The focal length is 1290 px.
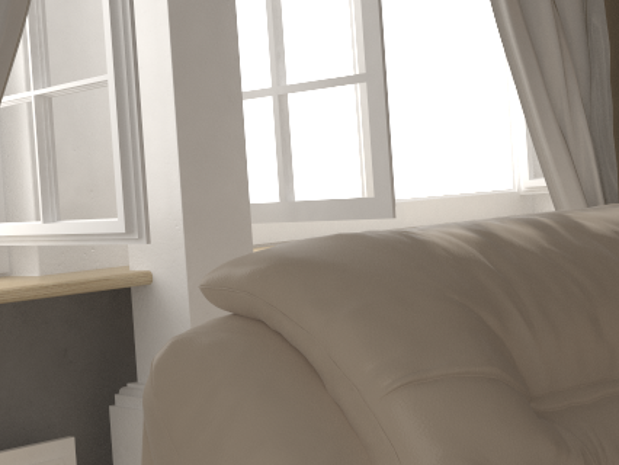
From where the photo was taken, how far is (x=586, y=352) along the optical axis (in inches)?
71.5

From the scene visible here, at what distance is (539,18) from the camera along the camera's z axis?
10.1ft

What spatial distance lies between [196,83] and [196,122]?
0.09 metres

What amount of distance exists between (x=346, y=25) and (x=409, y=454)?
2512 millimetres

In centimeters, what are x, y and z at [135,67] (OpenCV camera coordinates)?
(-33, -31, 241)

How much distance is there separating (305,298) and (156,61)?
1.27 meters

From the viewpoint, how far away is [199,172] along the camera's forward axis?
2.80 metres

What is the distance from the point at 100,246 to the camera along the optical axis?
3.05 meters

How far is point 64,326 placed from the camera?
2.97 meters

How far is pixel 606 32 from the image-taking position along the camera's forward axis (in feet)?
10.9

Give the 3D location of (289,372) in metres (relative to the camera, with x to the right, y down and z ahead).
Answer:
(-0.03, 0.18, 1.65)

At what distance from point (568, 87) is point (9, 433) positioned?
60.8 inches

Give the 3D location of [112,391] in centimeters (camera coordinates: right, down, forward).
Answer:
(-47, 38, 307)

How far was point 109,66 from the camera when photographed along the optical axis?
95.0 inches

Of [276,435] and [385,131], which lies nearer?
[276,435]

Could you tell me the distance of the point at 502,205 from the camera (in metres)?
4.37

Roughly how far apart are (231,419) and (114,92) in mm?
982

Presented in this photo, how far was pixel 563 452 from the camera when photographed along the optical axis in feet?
5.27

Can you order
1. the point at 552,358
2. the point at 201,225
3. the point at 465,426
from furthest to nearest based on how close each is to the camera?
the point at 201,225 → the point at 552,358 → the point at 465,426

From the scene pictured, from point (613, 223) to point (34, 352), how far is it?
1.39 m

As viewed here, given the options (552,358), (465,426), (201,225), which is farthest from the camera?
(201,225)

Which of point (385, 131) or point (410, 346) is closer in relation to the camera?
point (410, 346)

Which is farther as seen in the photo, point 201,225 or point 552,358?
point 201,225
